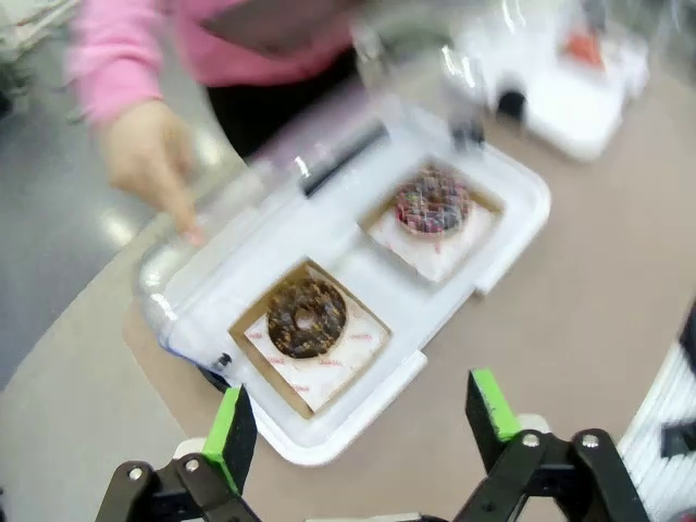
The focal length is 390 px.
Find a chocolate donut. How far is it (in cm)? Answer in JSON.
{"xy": [306, 309], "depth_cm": 43.6}
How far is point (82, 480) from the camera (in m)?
1.220
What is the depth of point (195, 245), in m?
0.315
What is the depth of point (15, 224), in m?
1.966
